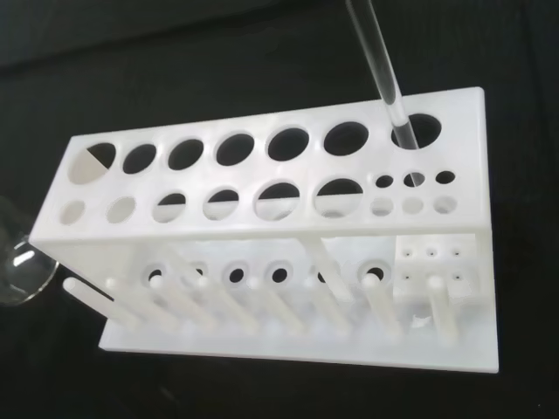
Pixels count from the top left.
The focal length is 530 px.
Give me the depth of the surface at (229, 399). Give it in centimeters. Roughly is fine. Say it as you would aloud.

twenty-nine centimetres

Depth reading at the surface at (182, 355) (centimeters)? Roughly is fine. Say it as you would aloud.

thirty-two centimetres

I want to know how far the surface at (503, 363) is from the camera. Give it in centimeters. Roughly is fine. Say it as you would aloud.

twenty-six centimetres

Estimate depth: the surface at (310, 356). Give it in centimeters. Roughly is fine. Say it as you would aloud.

twenty-eight centimetres

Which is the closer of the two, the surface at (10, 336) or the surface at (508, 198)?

the surface at (508, 198)

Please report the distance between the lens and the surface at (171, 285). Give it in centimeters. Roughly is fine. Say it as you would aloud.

twenty-seven centimetres

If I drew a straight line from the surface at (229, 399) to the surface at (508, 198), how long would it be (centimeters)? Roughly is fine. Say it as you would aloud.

nineteen centimetres

